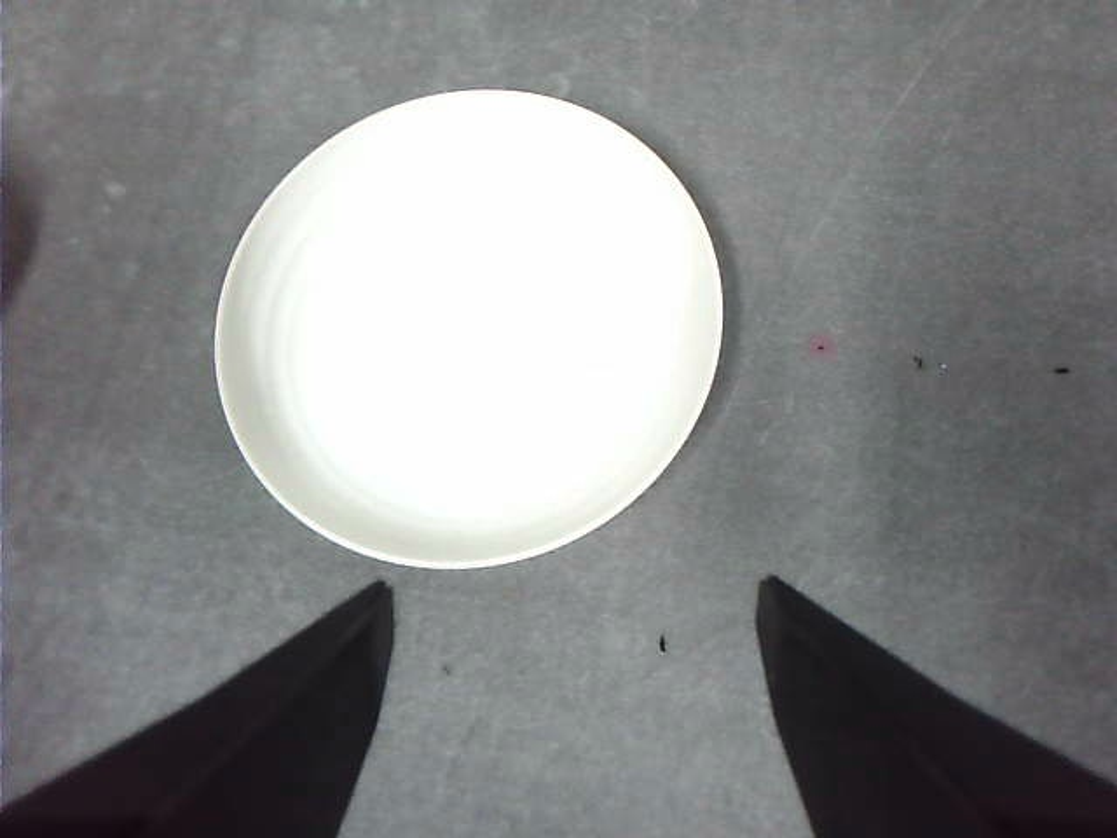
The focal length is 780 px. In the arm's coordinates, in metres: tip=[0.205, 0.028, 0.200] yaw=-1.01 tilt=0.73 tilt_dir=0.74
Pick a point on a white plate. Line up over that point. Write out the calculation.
White plate: pixel (472, 306)
Going straight down, the gripper lands at: (646, 663)
Offset right in the picture ≈ -0.070 m
Offset up in the picture ≈ 0.143 m
Picture right, in the arm's axes = (cos(yaw), sin(yaw)) = (cos(-1.01), sin(-1.01)) = (0.532, -0.847)
Picture up, in the arm's axes = (-sin(yaw), cos(yaw)) = (0.847, 0.532)
Move = offset right × picture right + offset up × picture up = -0.070 × (0.532, -0.847) + 0.143 × (0.847, 0.532) = (0.084, 0.135) m
Goal = tip + move = (0.205, 0.028) + (0.084, 0.135) = (0.289, 0.163) m
Length of the move = √(0.084² + 0.135²) = 0.159 m
Already lined up (within 0.02 m)? 0.159 ≥ 0.02, so no
